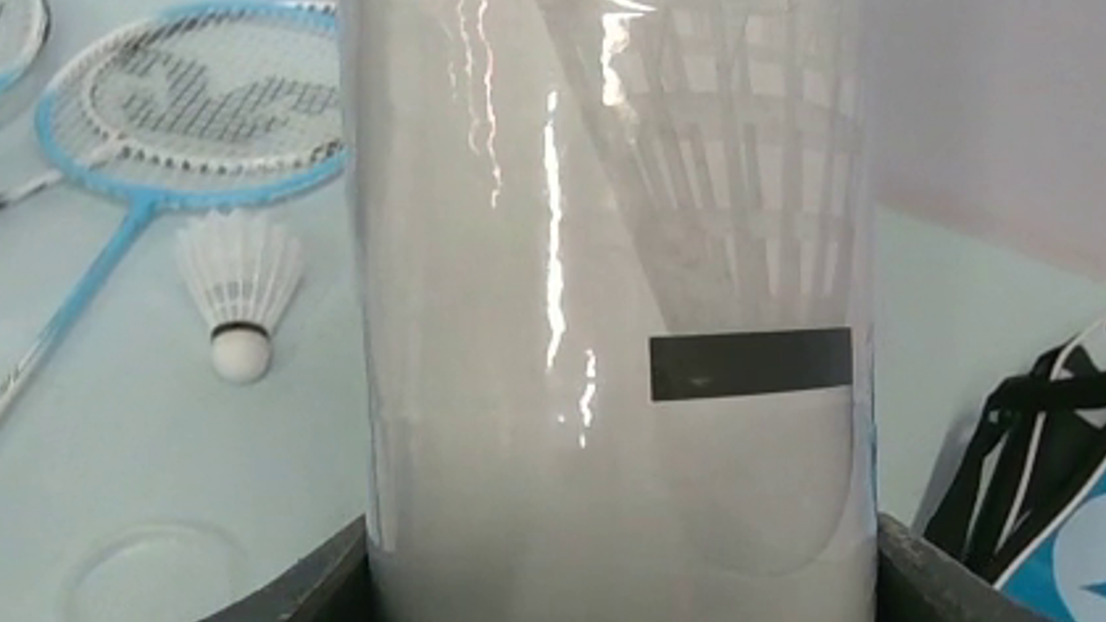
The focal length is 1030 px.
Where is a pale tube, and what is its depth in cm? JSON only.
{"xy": [617, 304], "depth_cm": 9.8}
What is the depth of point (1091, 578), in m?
0.436
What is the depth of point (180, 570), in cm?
41.9
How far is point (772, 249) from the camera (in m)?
0.103
